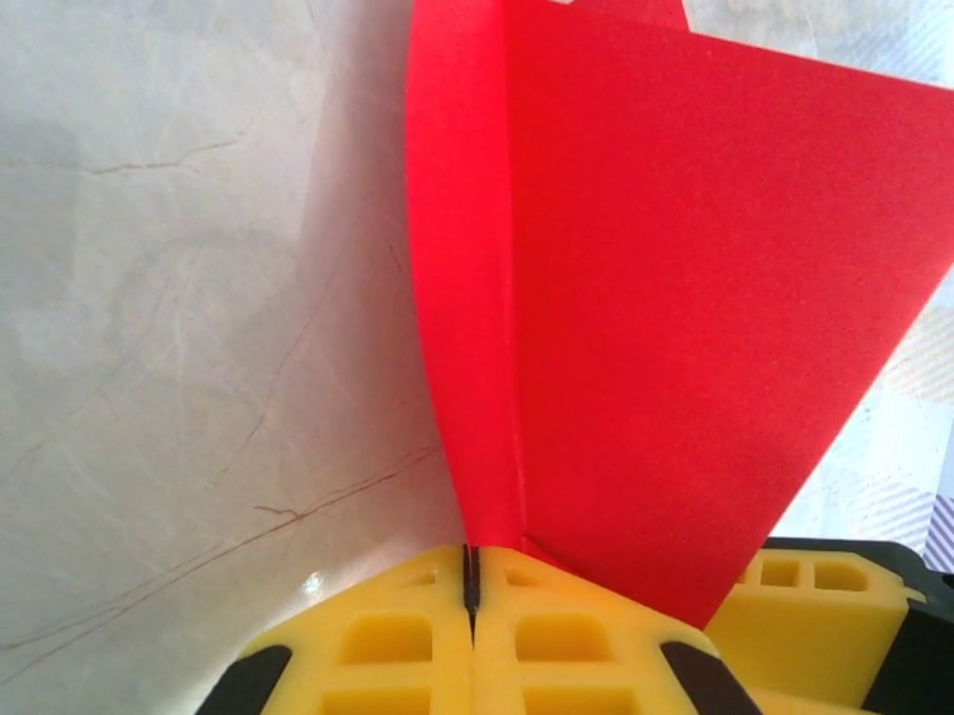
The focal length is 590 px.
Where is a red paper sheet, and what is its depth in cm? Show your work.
Location: (680, 234)
Opposite edges: (413, 248), (876, 373)
Size in the image = sqrt((876 - 413)**2 + (373 - 248)**2) = 480 px
True size ~ 7.3 cm
Depth = focal length * true size / size in the image = 590 * 7.3 / 480 = 9.0 cm
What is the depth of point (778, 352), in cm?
8.9
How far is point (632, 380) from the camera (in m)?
0.097
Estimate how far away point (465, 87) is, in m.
0.090
